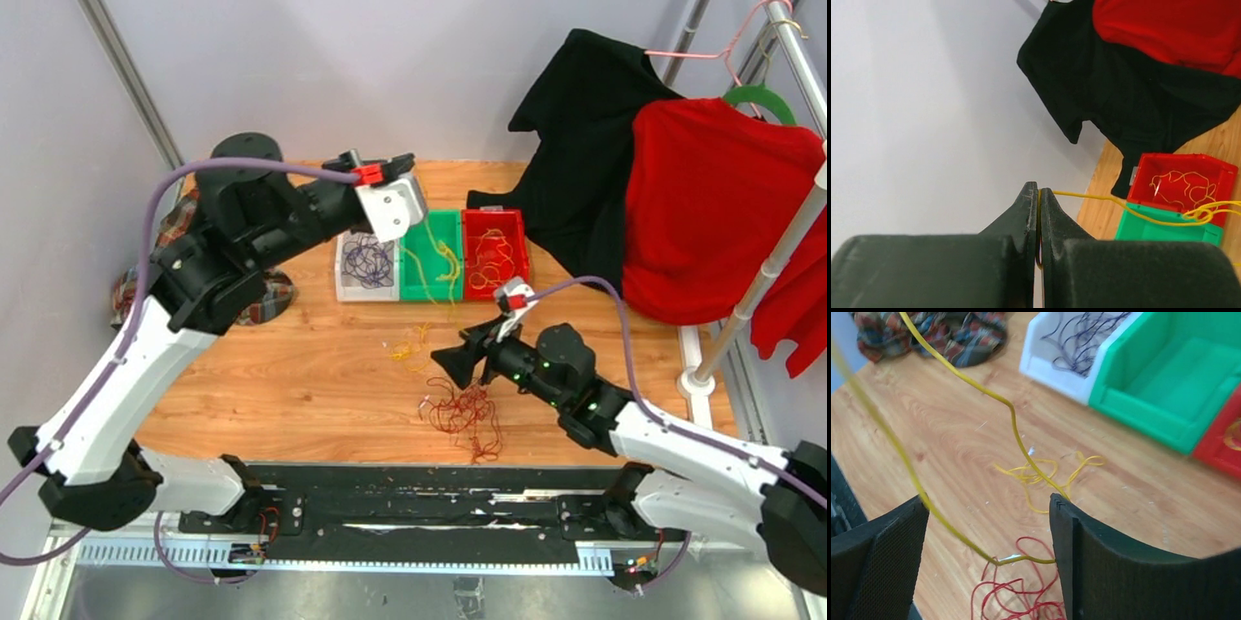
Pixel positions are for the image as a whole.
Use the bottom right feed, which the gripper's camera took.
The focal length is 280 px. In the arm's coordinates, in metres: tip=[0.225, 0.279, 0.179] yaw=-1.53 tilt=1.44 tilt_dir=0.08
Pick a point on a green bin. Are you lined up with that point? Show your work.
Green bin: pixel (1174, 383)
Where the gripper would land if it went straight down: (1046, 566)
Offset right in the picture: about 0.178 m
Offset up in the picture: about 0.199 m
Picture right, in the arm's axes = (cos(yaw), sin(yaw)) = (cos(-1.53), sin(-1.53)) = (0.041, -0.999)
Picture up, in the arm's axes = (-sin(yaw), cos(yaw)) = (0.999, 0.041)
Move = offset right * picture right + offset up * picture up = 0.178 * (0.041, -0.999) + 0.199 * (0.999, 0.041) = (0.206, -0.170) m
Goal = tip + move = (0.225, 0.279) + (0.206, -0.170) = (0.431, 0.109) m
Distance to move = sqrt(0.206^2 + (-0.170)^2) = 0.267 m
Lined up (within 0.02 m)? 0.267 >= 0.02, so no
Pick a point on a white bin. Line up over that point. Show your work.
White bin: pixel (1052, 373)
Where the gripper would land if it went straight down: (1046, 566)
Offset right in the picture: about 0.037 m
Offset up in the picture: about 0.227 m
Picture right, in the arm's axes = (cos(yaw), sin(yaw)) = (cos(-1.53), sin(-1.53)) = (0.041, -0.999)
Picture up, in the arm's axes = (-sin(yaw), cos(yaw)) = (0.999, 0.041)
Move = offset right * picture right + offset up * picture up = 0.037 * (0.041, -0.999) + 0.227 * (0.999, 0.041) = (0.228, -0.028) m
Goal = tip + move = (0.225, 0.279) + (0.228, -0.028) = (0.453, 0.251) m
Distance to move = sqrt(0.228^2 + (-0.028)^2) = 0.230 m
Lined up before moving (within 0.02 m)? 0.230 >= 0.02, so no
